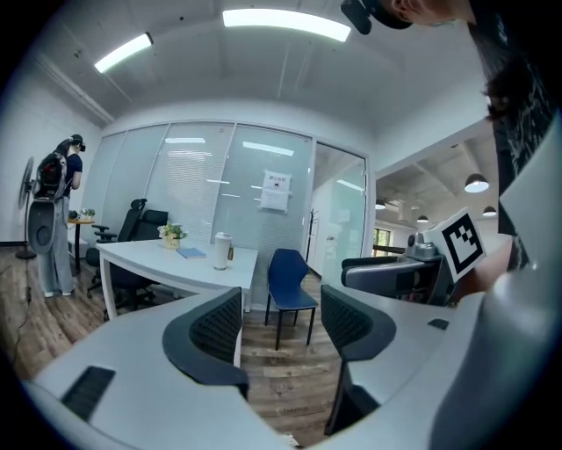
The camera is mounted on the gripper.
The camera sees the spot at pixel (280,164) at a depth of 1.65 m.
Weighing the spot at pixel (318,198) against the spot at pixel (332,168) for camera distance, the nearer is the spot at pixel (332,168).
The spot at pixel (319,249) is at a depth of 2.62 m.
The distance between the lens and the spot at pixel (279,293) is 1.20 m.
The camera sees the spot at pixel (269,178) at a depth of 1.61 m.
The range from the camera to the spot at pixel (316,203) is 2.51 m.
A straight line from the spot at pixel (279,293) to the spot at pixel (332,168) would be 2.09 m long.
The direct distance between the spot at pixel (318,198) and the spot at pixel (280,164) works out to 1.11 m.
